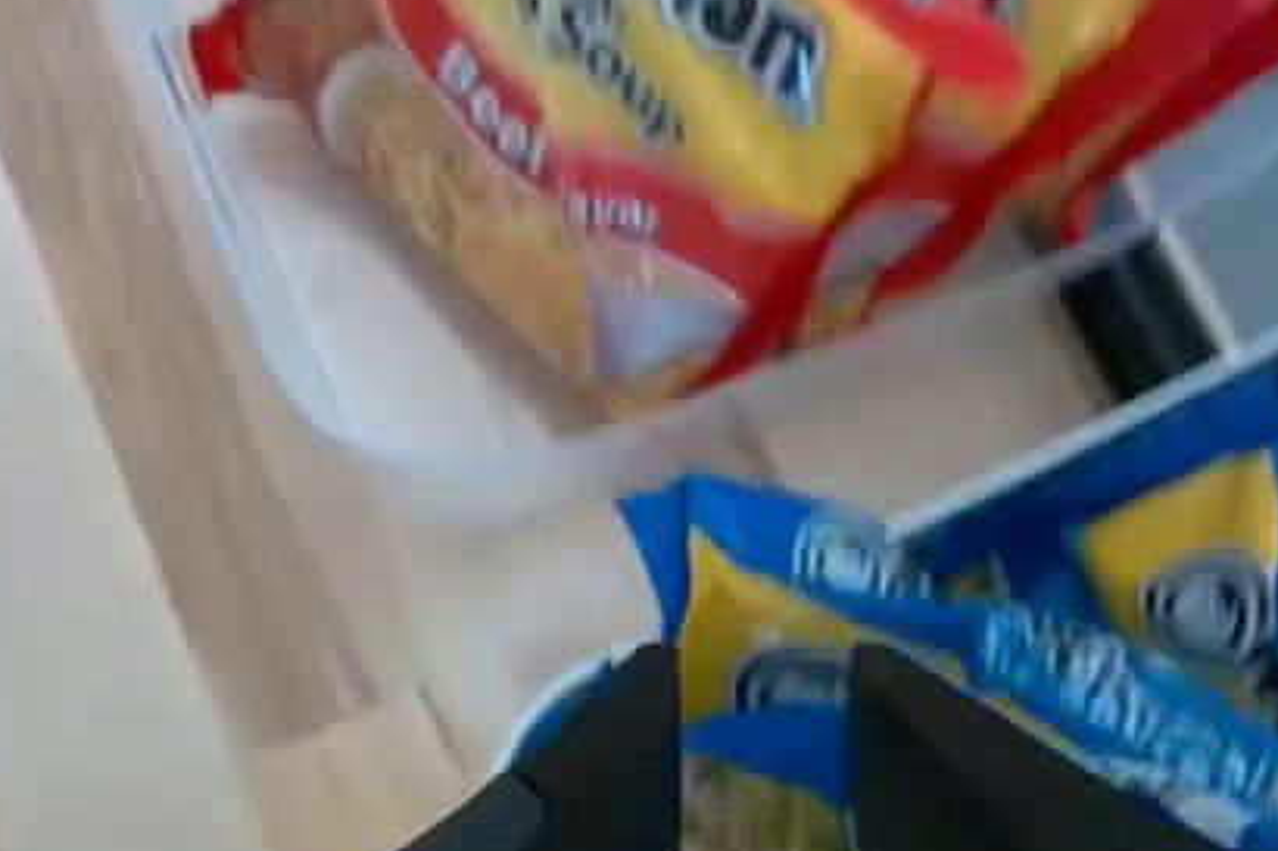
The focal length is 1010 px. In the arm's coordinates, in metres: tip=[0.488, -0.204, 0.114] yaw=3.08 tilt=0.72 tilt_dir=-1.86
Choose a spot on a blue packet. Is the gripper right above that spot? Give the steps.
Blue packet: at (755, 653)
Spot straight below the gripper: (707, 720)
Error right in the picture ≈ 0.006 m
Error up in the picture ≈ 0.008 m
Picture right, in the arm's axes = (cos(yaw), sin(yaw)) = (cos(3.08), sin(3.08)) = (-0.998, 0.062)
Picture up, in the arm's axes = (-sin(yaw), cos(yaw)) = (-0.062, -0.998)
Move = error right × picture right + error up × picture up = 0.006 × (-0.998, 0.062) + 0.008 × (-0.062, -0.998) = (-0.006, -0.008) m
Target = tip + move = (0.488, -0.204) + (-0.006, -0.008) = (0.482, -0.212) m
Distance to move = √((-0.006)² + (-0.008)²) = 0.010 m
Lined up (within 0.02 m)? 0.010 < 0.02, so yes
